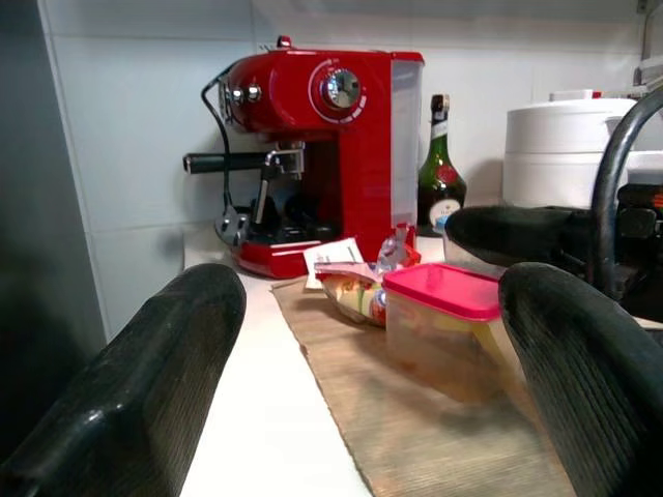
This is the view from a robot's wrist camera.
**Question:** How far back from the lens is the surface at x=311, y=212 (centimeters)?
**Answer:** About 63.1 centimetres.

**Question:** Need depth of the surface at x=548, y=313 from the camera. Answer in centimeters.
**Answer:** About 8.0 centimetres.

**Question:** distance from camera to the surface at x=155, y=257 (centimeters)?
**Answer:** About 70.8 centimetres.

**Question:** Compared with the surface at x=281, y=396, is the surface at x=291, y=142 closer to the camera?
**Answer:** No.

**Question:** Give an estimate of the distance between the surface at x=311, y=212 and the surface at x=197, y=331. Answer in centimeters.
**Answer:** About 56.3 centimetres.

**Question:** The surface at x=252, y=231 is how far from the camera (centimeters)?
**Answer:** About 60.9 centimetres.

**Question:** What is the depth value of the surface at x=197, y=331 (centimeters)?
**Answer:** About 7.4 centimetres.

